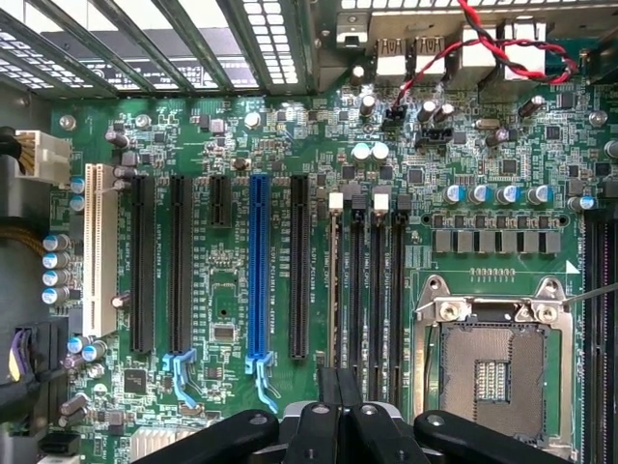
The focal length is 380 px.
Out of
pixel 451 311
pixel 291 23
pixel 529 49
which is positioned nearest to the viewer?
pixel 291 23

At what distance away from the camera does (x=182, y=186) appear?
0.191m

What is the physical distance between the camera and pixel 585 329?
0.603 feet

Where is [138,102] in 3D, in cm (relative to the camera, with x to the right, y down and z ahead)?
(-9.0, -7.1, 20.1)

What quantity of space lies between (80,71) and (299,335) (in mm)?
162

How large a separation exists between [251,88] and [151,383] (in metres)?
0.162

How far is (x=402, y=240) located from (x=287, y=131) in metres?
0.080

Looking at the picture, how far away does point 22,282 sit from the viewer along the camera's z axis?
192 mm

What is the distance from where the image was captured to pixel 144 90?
195 mm

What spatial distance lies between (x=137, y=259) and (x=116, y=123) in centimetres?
7.4

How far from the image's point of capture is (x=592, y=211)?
0.179 m

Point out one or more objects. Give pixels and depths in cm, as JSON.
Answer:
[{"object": "CPU socket", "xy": [494, 372], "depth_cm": 18.7}, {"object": "glossy green motherboard", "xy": [232, 318], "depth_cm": 19.7}]

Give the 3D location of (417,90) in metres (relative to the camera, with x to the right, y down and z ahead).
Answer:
(0.055, -0.074, 0.191)

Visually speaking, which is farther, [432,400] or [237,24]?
[432,400]

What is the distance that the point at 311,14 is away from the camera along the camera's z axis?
134mm

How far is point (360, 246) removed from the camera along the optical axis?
189mm

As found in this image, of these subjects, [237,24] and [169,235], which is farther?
[169,235]

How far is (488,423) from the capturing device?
0.187 m
